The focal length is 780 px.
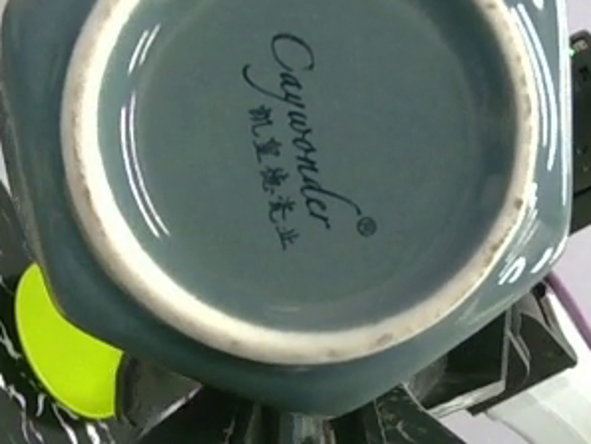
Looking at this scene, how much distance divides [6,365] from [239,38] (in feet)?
1.998

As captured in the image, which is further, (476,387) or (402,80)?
(476,387)

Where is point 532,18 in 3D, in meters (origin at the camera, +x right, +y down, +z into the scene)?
(0.023, -0.020, 0.075)

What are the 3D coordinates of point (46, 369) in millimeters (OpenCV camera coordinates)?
(-206, 122, 644)

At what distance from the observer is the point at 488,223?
0.075 m

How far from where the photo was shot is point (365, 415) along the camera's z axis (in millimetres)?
102

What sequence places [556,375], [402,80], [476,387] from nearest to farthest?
[402,80], [476,387], [556,375]

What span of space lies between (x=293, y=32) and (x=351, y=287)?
2.5 cm

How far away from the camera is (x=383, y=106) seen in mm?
75

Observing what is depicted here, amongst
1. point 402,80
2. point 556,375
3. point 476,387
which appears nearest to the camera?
point 402,80

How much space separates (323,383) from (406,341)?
1.0 cm

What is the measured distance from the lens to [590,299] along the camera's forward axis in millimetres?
743

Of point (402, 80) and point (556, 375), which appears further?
point (556, 375)

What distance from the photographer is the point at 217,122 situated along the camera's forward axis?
0.076 m

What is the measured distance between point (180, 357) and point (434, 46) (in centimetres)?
4.1

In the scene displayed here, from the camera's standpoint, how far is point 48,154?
76mm

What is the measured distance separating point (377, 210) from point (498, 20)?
21mm

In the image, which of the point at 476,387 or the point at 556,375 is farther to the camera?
the point at 556,375

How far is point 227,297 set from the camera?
7.9 centimetres

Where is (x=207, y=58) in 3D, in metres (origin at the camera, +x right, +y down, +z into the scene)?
(-0.008, -0.015, 0.075)

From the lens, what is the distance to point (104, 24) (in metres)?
0.072

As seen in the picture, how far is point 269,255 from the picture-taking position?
3.08 inches
